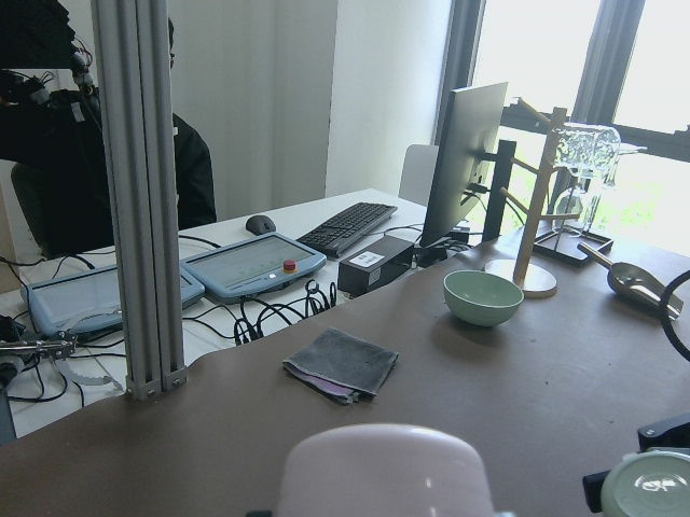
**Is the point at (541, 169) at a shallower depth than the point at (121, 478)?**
No.

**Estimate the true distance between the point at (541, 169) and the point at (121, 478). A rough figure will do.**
Best guess: 79 centimeters.

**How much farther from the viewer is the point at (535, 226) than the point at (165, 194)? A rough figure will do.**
That's about 39 centimeters.

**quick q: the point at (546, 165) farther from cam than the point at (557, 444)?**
Yes.

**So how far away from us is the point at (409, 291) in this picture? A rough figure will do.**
It's roughly 89 centimeters from the lens.

